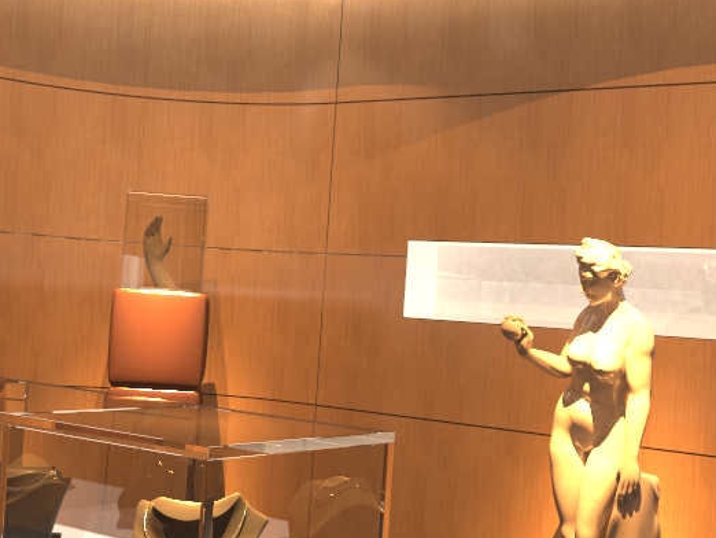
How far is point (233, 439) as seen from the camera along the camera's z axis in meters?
2.37

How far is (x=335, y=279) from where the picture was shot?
6.64 m

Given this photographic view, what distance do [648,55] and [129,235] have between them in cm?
268

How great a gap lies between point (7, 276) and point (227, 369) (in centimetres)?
131

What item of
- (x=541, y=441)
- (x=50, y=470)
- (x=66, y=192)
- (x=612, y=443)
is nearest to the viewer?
(x=50, y=470)

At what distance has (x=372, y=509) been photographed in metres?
2.65

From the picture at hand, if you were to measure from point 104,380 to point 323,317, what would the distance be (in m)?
1.32

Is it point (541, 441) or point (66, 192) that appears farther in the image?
point (66, 192)

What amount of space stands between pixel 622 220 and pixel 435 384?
1.30 metres

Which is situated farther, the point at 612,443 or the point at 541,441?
the point at 541,441

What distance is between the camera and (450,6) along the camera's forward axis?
6.31 meters

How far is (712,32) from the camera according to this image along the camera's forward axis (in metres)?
5.46

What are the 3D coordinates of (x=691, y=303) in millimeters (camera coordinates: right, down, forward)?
(1501, 157, 5435)

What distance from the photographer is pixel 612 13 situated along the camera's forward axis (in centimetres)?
576

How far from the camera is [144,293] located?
6.14 meters

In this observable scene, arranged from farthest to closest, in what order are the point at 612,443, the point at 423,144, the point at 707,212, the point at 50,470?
the point at 423,144, the point at 707,212, the point at 612,443, the point at 50,470

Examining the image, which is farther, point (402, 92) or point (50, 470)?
point (402, 92)

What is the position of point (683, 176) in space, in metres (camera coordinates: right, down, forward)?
(1.48, -0.42, 5.49)

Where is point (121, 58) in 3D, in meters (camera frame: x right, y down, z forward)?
(-1.34, -1.20, 6.97)

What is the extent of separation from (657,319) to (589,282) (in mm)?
742

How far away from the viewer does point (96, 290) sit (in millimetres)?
6913

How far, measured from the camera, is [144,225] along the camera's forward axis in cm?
618

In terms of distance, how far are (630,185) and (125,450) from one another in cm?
378
